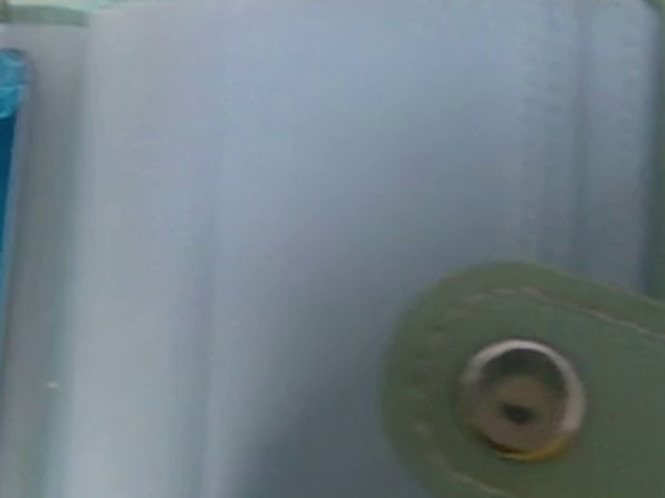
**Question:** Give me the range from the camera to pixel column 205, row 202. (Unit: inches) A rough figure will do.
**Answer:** 4

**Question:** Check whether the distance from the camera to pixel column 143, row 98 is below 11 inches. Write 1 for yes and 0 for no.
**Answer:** 1

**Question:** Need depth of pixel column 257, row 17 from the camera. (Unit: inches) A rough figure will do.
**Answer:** 4

